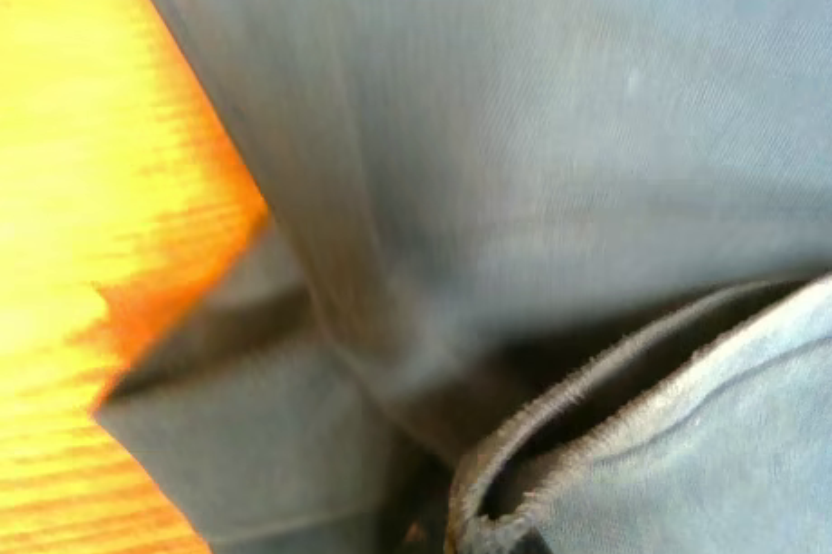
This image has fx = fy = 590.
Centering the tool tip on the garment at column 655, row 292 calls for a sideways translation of 6 centimetres to the right.
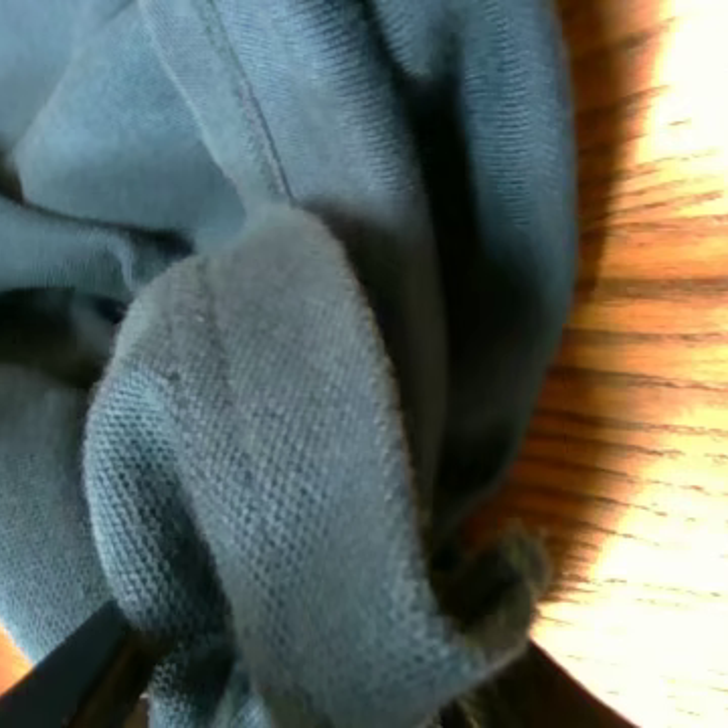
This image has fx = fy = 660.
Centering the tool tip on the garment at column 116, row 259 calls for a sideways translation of 5 centimetres to the left.
